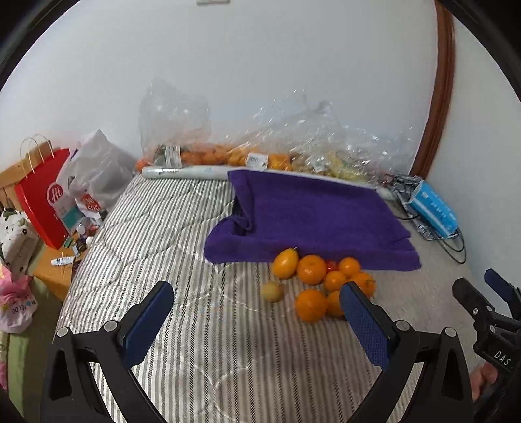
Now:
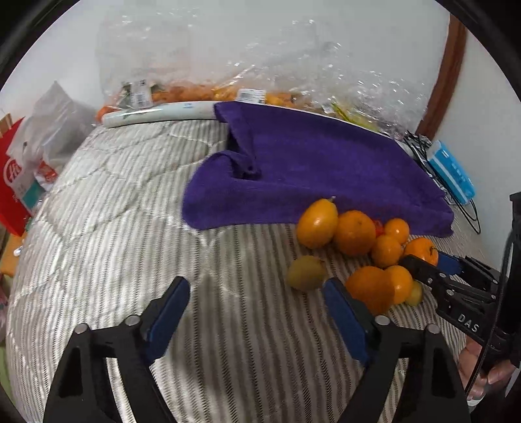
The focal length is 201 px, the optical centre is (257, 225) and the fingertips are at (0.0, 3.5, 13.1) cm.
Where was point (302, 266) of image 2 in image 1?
[268, 288]
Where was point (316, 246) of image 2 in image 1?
[284, 276]
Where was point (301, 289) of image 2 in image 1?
[269, 300]
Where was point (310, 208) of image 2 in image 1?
[280, 253]
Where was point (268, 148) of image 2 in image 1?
[264, 209]
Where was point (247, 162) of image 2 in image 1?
[245, 223]
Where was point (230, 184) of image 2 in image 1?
[232, 238]
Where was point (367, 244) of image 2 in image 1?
[319, 277]
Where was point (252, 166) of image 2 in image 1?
[249, 225]
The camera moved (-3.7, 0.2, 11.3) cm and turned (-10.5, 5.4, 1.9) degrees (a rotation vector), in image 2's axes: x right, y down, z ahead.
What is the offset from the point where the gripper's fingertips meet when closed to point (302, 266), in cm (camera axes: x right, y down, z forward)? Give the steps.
In image 1: (268, 288)
Lens distortion: small
With the camera's turn undone = (268, 288) rotated by (10.5, -5.4, -1.9) degrees = (250, 249)
Shift in x = 250 - 302 = -52 px
Pixels from centre = 250 - 257 = -7 px
Depth = (focal length · move right - pixels from centre · move ahead) / shift = (201 · (-3.7) - (-7) · 11.3) / (-52) = (-743.7 - (-79.1)) / (-52) = -664.6 / (-52) = 12.8 cm
Right of the camera ≈ 3.0 cm
Down from the camera ≈ 2.7 cm
Offset = (right, down, depth) - fingertips = (3.0, 2.7, 12.8) - (0.0, 3.5, 13.1) = (3.0, -0.8, -0.3) cm
Between the fingers? maybe
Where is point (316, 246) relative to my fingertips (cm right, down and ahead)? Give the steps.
In image 1: (284, 276)
Lens distortion: small
With the camera's turn undone = (284, 276) rotated by (10.5, -5.4, -1.9) degrees = (265, 237)
Shift in x = 265 - 316 = -51 px
Pixels from centre = 265 - 257 = 8 px
Depth = (focal length · move right - pixels from centre · move ahead) / shift = (201 · (-3.7) - 8 · 11.3) / (-51) = (-743.7 - 90.4) / (-51) = -834.1 / (-51) = 16.4 cm
Right of the camera ≈ 5.1 cm
Down from the camera ≈ 1.8 cm
Offset = (right, down, depth) - fingertips = (5.1, 1.8, 16.4) - (0.0, 3.5, 13.1) = (5.1, -1.7, 3.3) cm
Between the fingers? no
